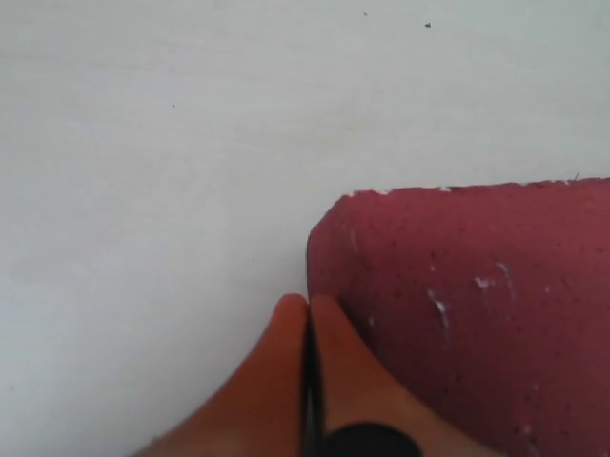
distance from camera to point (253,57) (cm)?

about 17.5 cm

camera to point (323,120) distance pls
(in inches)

about 6.9 in

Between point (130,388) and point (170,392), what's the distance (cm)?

about 1.1 cm

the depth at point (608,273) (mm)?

about 107 mm

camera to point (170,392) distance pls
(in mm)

about 133 mm

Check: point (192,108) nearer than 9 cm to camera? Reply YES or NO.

NO

